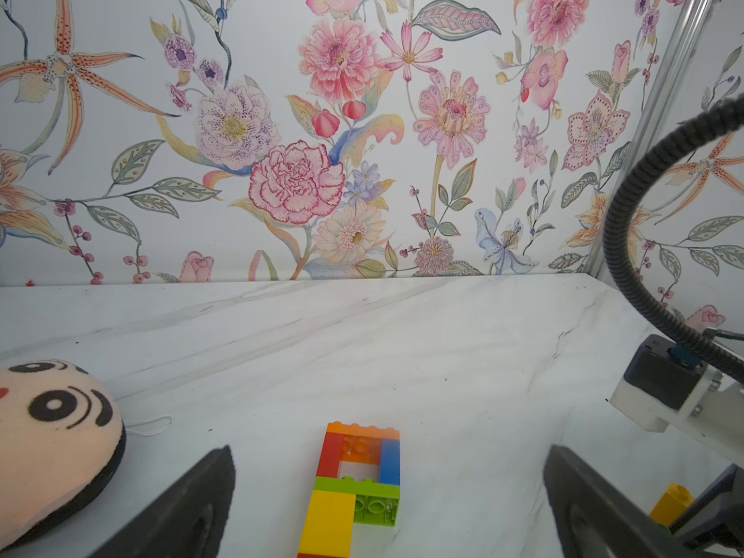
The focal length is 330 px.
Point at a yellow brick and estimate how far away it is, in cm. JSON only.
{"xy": [328, 521], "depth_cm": 21.3}
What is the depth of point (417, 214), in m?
0.653
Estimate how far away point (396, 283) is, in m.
0.626
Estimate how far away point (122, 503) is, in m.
0.237
